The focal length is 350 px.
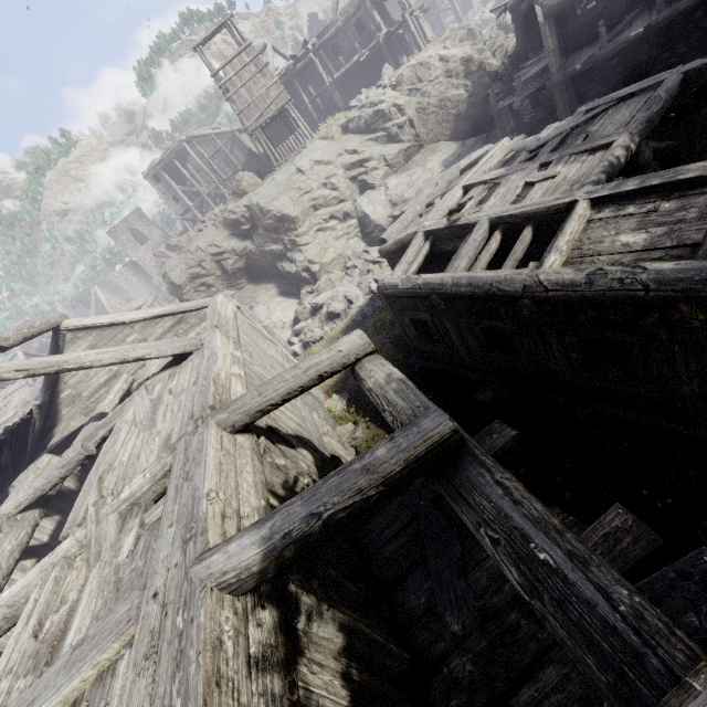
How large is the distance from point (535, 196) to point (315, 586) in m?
8.51

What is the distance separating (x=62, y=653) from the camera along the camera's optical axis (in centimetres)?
343

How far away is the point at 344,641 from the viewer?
3.38 metres

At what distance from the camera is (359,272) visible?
1797 centimetres

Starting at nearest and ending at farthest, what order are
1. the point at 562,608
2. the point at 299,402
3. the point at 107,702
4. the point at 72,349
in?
the point at 562,608
the point at 107,702
the point at 299,402
the point at 72,349

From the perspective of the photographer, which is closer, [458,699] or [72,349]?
[458,699]

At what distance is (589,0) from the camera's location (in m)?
19.1

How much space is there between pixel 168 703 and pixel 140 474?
125 inches

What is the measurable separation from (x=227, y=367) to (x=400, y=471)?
17.2 feet

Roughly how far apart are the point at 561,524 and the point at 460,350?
691 cm

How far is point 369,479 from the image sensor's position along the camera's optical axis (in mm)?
2943

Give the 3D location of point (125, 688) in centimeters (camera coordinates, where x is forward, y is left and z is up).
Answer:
(240, 155, -228)

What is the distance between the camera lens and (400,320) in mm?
10320

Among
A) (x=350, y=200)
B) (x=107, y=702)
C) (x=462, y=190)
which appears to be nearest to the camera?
(x=107, y=702)

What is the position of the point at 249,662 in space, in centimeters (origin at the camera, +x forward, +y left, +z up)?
(248, 73, -216)

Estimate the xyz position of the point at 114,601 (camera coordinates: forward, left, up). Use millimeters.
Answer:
(3506, 2372, -2460)

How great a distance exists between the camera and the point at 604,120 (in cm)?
852

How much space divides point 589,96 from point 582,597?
20.5 m

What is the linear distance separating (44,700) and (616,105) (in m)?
14.0

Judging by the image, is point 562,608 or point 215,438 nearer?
point 562,608

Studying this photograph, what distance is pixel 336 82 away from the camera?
29.6 m

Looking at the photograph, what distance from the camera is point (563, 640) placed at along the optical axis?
1989 mm

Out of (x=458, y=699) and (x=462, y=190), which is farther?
(x=462, y=190)
